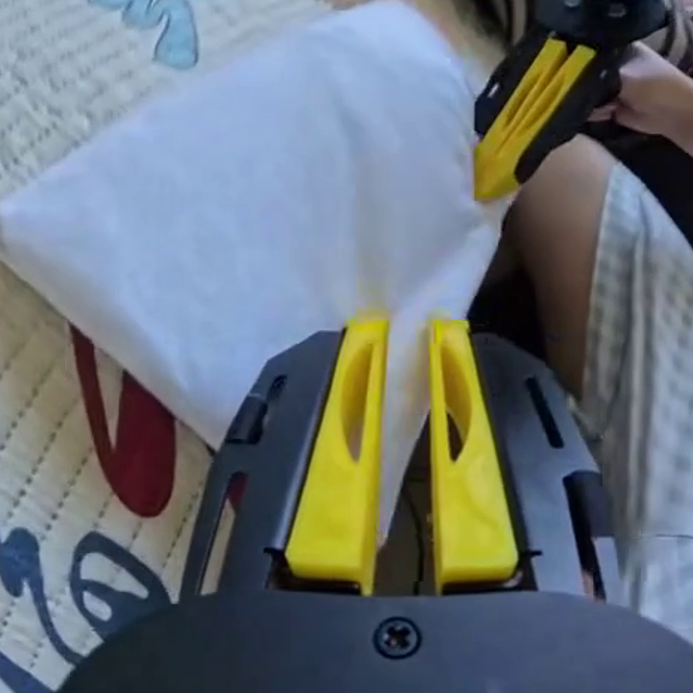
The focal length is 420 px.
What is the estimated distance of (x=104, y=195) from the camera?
12.9cm

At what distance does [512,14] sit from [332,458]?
23.54 inches

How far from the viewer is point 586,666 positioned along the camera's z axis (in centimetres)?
4.0

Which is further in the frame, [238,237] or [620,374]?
[620,374]

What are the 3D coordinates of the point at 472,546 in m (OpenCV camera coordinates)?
(0.020, 0.034, 0.064)

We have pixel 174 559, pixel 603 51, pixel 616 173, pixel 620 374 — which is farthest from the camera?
pixel 616 173

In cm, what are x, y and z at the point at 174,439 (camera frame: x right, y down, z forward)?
(-6.2, 3.4, 14.3)

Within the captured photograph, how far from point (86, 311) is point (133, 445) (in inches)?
1.85

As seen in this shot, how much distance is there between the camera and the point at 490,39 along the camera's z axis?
0.44 metres

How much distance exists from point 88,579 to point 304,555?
3.81 inches

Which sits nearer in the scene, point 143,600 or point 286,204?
point 143,600

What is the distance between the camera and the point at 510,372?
94mm

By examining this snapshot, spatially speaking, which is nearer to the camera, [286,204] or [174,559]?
[174,559]

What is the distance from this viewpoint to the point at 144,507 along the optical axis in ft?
0.43

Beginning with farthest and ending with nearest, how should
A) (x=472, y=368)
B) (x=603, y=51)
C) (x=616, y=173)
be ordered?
(x=616, y=173) → (x=603, y=51) → (x=472, y=368)

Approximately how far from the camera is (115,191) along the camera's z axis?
5.16 inches

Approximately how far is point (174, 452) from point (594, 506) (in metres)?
0.13

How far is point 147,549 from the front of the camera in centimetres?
12.4

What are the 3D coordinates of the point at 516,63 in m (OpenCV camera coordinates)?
(0.093, -0.161, 0.190)

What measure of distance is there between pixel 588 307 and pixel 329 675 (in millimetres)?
338

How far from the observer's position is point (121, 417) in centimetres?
13.4

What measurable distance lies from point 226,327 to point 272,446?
7.5cm

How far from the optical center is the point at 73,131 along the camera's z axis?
0.436 feet
